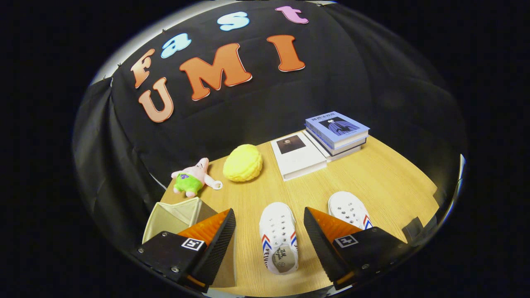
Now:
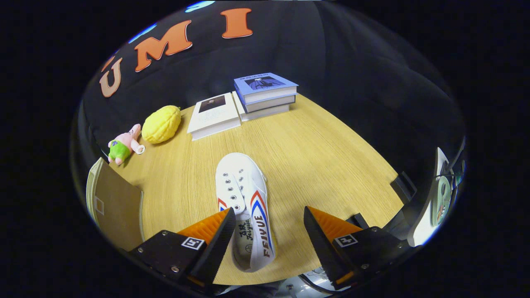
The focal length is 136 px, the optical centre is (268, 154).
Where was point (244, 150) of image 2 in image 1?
[339, 188]
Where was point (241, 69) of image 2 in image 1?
[303, 106]
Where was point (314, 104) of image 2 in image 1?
[376, 141]
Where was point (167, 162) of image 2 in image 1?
[261, 200]
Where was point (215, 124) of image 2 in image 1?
[308, 166]
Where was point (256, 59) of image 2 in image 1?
[314, 96]
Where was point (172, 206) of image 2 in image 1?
hidden
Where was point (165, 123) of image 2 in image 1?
[254, 164]
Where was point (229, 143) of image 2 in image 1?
[323, 183]
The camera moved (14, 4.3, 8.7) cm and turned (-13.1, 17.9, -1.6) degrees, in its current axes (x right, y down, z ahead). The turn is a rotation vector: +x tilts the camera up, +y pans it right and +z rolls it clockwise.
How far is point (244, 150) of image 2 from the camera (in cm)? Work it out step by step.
Match in image 1: (339, 188)
Lens distortion: too large to triangulate
Depth: about 31.3 cm
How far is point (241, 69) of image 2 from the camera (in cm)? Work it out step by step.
Match in image 1: (303, 106)
Lens distortion: too large to triangulate
Depth: about 58.8 cm
